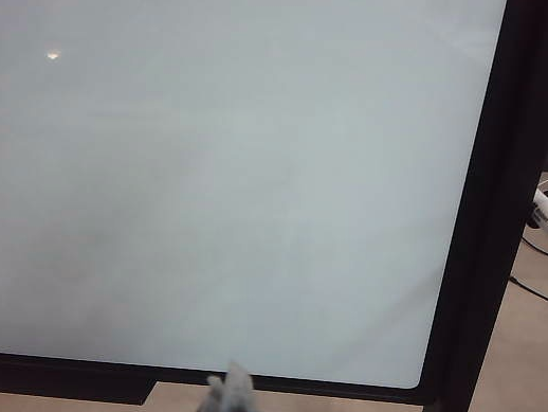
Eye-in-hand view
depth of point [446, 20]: 25.3 cm
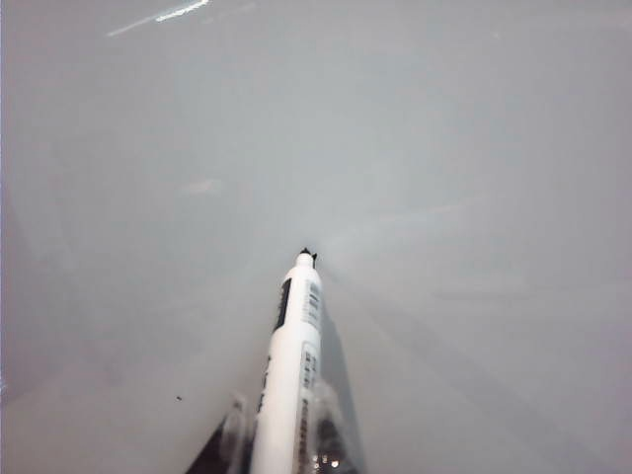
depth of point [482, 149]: 16.4 cm
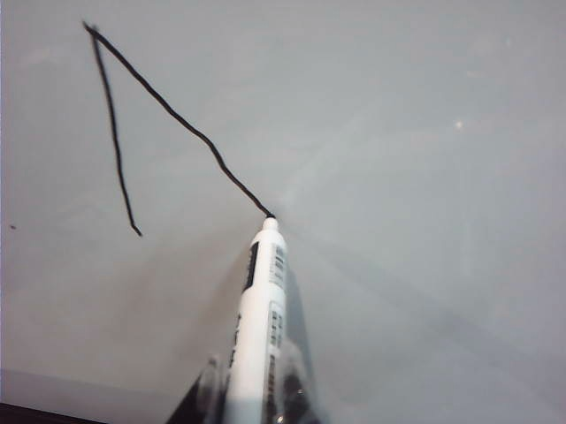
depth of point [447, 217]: 15.9 cm
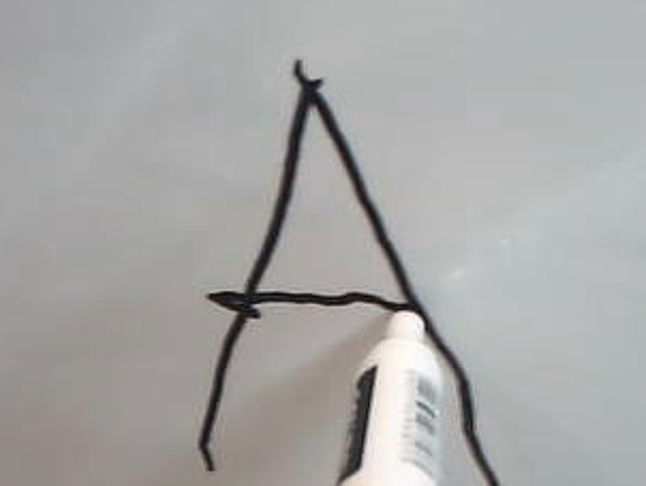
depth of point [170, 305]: 22.3 cm
